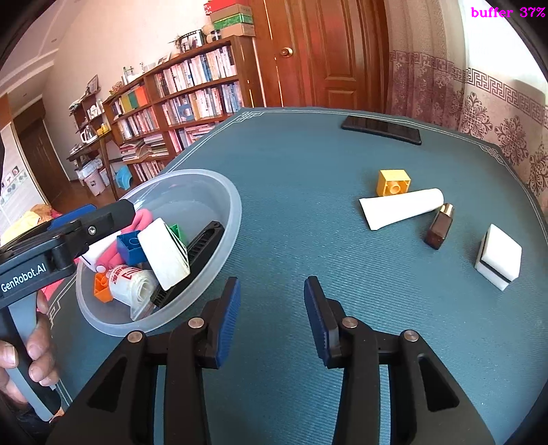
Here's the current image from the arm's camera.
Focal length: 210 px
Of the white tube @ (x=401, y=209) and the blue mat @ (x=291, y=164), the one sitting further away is the blue mat.
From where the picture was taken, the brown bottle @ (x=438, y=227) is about 15.2 cm away.
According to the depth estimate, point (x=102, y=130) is 165.8 cm from the camera.
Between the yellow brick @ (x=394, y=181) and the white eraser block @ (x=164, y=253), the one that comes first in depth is the white eraser block.
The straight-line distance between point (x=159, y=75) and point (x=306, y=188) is 162.5 cm.
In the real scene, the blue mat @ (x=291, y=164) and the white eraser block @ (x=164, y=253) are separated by 21.4 cm, point to point.
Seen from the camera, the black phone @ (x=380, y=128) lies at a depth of 33.2 cm.
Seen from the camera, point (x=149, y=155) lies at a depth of 164.0 cm.
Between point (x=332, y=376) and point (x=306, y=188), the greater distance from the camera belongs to point (x=306, y=188).
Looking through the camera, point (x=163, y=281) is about 15.5 cm away.
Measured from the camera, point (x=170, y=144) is 148.9 cm away.
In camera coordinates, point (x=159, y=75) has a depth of 108.8 cm.
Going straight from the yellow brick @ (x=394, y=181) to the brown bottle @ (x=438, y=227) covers 6.8 cm.
